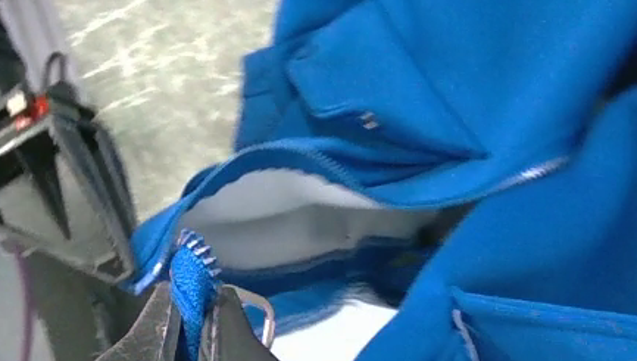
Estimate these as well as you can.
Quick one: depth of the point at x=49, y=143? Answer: 0.283 m.
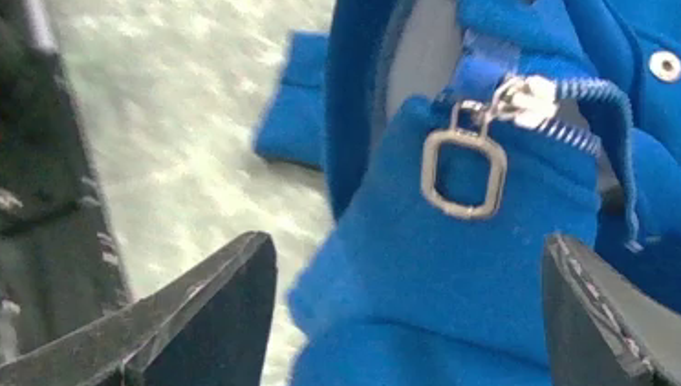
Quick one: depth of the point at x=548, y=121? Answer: 0.156 m.
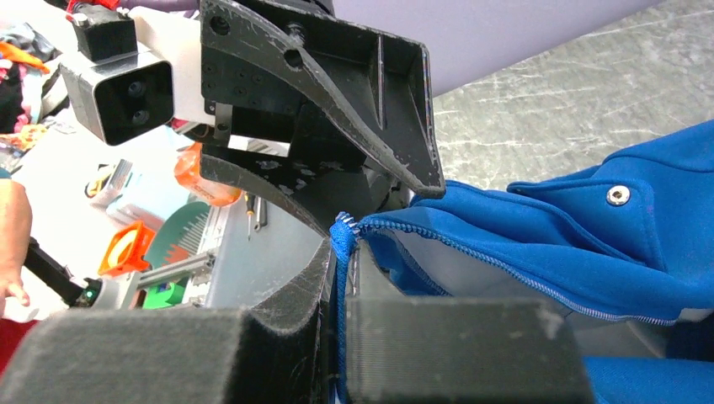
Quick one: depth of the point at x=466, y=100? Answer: 0.701 m.
